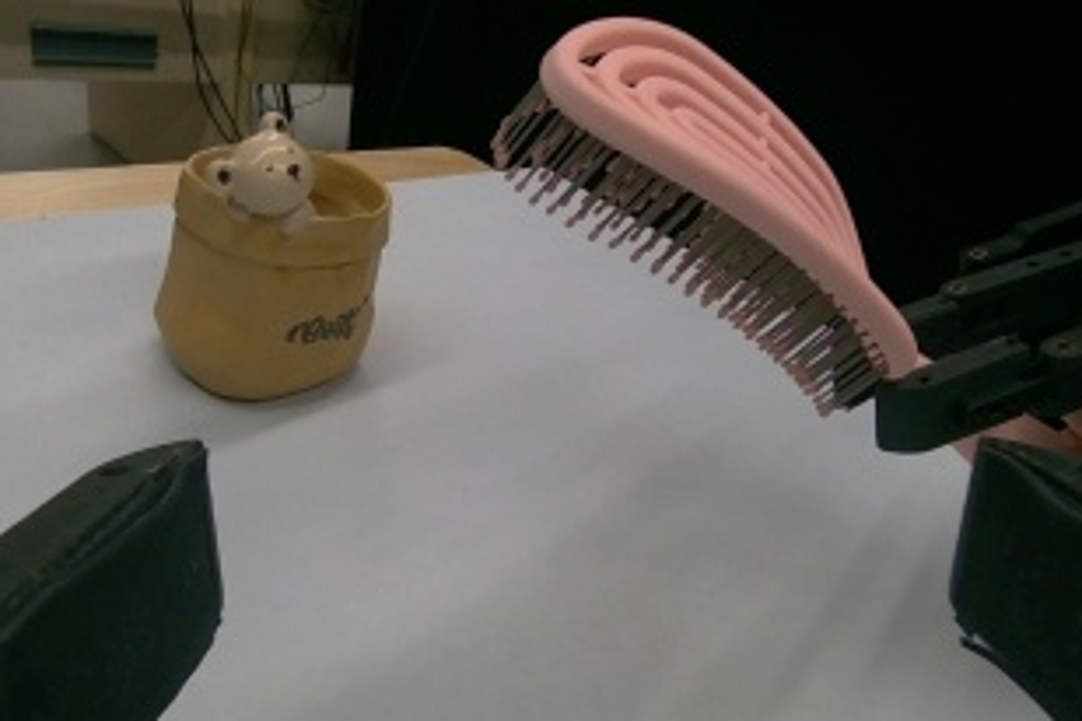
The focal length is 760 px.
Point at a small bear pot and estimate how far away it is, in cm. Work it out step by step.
Position in the image: (264, 306)
Edges: (170, 257), (374, 293)
Apparent size = √((374 − 170)² + (293 − 257)²) = 207 px
Physical size ≈ 7.5 cm
Distance = focal length × physical size / apparent size = 760 × 7.5 / 207 = 27.5 cm
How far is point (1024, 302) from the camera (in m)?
0.234
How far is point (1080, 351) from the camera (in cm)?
19.6
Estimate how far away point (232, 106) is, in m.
1.565
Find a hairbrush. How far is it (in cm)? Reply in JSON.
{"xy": [646, 141], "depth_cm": 15.2}
